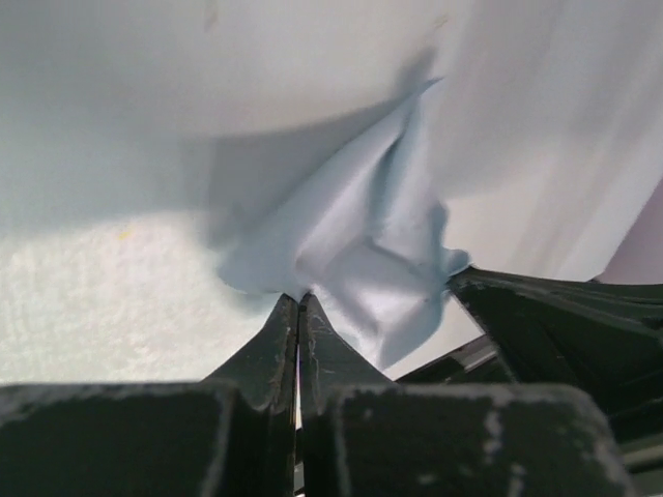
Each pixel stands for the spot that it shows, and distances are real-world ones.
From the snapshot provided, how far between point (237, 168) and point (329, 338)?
0.273 feet

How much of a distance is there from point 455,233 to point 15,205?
245mm

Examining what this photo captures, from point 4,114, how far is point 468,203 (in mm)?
248

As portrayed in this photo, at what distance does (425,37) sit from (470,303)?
121 millimetres

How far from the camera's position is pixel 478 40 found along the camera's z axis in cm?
21.2

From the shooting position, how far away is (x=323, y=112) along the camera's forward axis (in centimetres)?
17.3

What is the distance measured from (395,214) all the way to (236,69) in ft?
0.339

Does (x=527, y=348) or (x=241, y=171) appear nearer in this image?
(x=241, y=171)

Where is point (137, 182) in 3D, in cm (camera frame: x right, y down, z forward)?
(-6.2, -2.1, 13.8)

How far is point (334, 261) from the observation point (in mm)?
206

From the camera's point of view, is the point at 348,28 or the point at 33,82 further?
the point at 348,28

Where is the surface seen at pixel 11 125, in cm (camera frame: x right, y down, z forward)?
(-8.2, -3.1, 10.8)

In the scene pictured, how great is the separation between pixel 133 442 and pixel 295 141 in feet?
0.496

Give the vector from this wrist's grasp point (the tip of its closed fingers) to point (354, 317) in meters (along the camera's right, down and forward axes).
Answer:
(0.021, 0.013, 0.057)

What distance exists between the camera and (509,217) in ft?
1.110

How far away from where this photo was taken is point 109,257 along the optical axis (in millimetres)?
144

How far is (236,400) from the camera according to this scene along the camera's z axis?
0.037 m

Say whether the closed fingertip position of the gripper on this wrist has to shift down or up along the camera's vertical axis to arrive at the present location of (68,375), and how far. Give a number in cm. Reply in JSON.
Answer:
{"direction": "down", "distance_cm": 2.8}

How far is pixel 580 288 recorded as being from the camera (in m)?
0.198

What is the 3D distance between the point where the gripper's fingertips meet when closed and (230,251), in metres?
0.045

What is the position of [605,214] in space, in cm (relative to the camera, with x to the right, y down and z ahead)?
(29.8, -3.7, 50.1)

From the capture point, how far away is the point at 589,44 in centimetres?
28.4

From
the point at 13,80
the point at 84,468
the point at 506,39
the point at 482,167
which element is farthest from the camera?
the point at 482,167

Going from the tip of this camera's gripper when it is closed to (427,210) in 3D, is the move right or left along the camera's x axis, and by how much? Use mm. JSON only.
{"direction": "right", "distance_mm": 59}

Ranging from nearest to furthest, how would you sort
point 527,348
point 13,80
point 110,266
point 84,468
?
point 84,468 → point 13,80 → point 110,266 → point 527,348

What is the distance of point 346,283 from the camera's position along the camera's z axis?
20.7cm

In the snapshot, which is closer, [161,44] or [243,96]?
[161,44]
